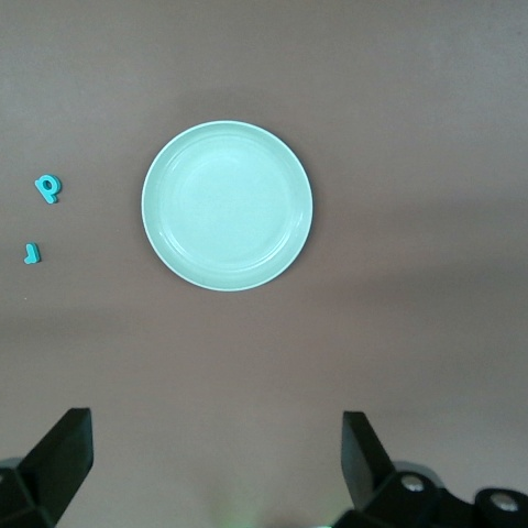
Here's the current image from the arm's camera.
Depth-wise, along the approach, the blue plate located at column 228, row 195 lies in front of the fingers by 14 inches.
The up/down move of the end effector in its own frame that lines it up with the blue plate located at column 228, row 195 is 4 inches up.
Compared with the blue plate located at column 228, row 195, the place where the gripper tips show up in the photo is lower.
